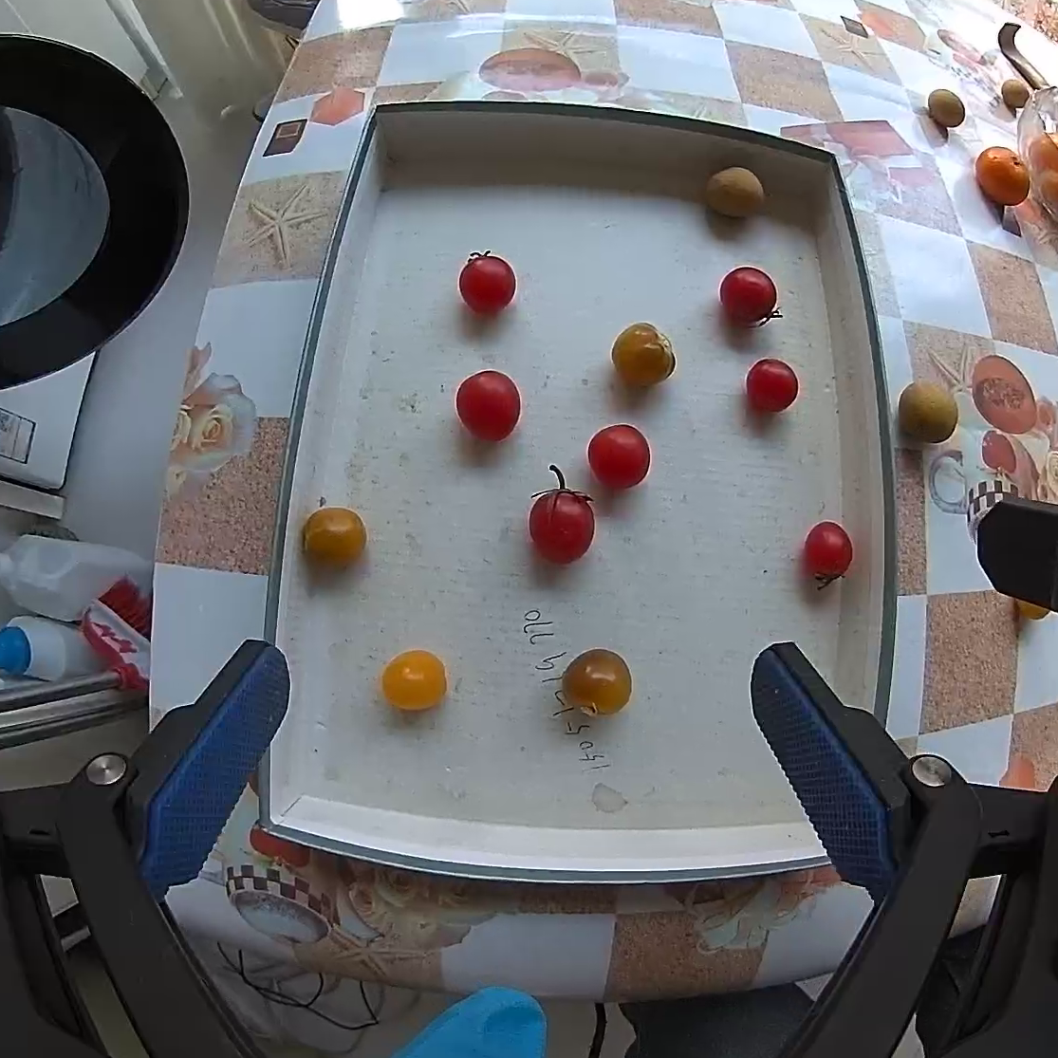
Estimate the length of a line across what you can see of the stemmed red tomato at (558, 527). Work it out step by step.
Real span ≈ 2.4 cm
Edges: (544, 558), (576, 492)
Apparent span = √((576 − 544)² + (558 − 492)²) = 73 px
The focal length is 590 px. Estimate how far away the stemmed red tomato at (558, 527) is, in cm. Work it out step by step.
Distance = focal length × real span / apparent span = 590 × 2.4 / 73 = 19.4 cm
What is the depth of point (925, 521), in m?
0.21
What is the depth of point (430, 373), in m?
0.22
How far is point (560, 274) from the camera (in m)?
0.23
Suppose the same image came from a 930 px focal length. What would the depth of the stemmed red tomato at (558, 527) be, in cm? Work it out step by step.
Distance = focal length × real span / apparent span = 930 × 2.4 / 73 = 30.6 cm
